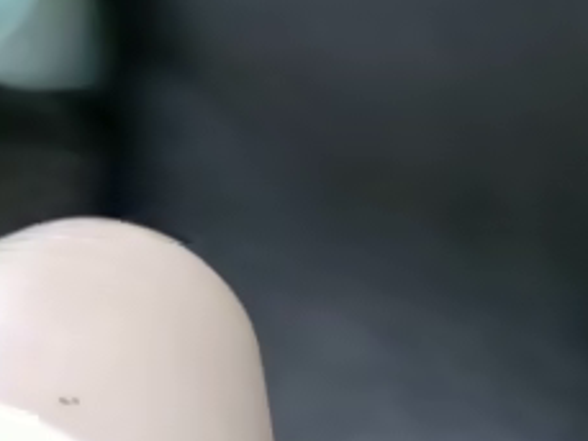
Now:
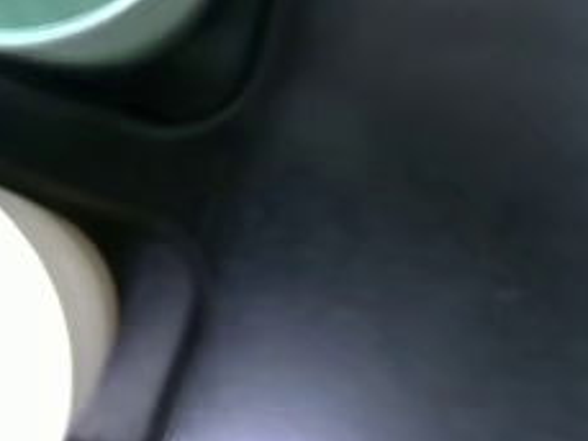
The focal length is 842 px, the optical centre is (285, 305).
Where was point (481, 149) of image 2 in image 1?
[183, 31]
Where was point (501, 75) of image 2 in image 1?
out of view
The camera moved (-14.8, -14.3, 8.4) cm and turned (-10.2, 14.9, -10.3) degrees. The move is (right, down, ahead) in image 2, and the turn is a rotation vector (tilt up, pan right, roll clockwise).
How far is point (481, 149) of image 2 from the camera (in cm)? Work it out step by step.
Same point in image 1: (183, 31)
Lens distortion: small
Without the rotation = (183, 31) rotated by (10.2, -14.9, 10.3) degrees = (5, -209)
Disparity in x = 5 − 481 = -476 px
Pixels from centre = 5 − 285 = -280 px
Depth = (focal length × move right − pixels from centre × move ahead) ÷ disparity = (842 × (-14.8) − (-280) × 8.4) ÷ (-476) = (-12461.6 − (-2352)) ÷ (-476) = -10109.6 ÷ (-476) = 21.2 cm
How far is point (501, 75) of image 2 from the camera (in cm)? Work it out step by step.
Same point in image 1: out of view, so can't triangulate
Depth by eye ≈ 20.9 cm
